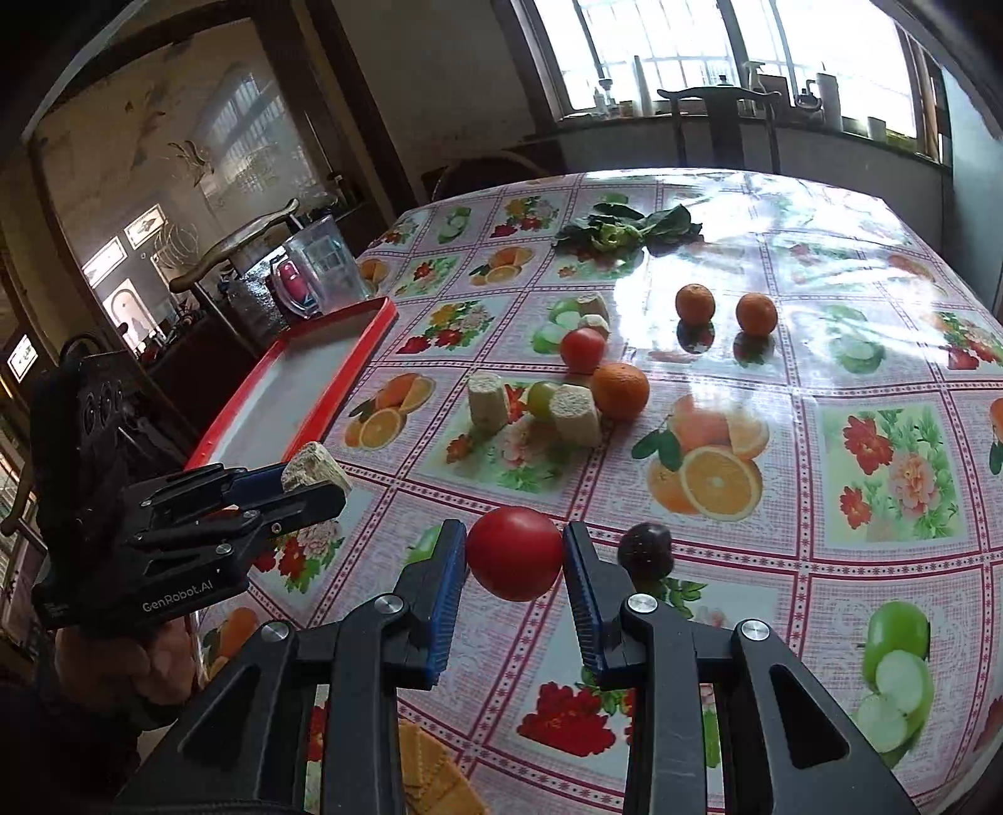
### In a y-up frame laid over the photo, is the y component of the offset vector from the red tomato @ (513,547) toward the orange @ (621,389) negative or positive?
positive

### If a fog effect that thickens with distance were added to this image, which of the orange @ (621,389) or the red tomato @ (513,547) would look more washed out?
the orange

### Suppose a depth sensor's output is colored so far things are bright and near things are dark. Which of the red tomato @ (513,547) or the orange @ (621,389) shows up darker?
the red tomato

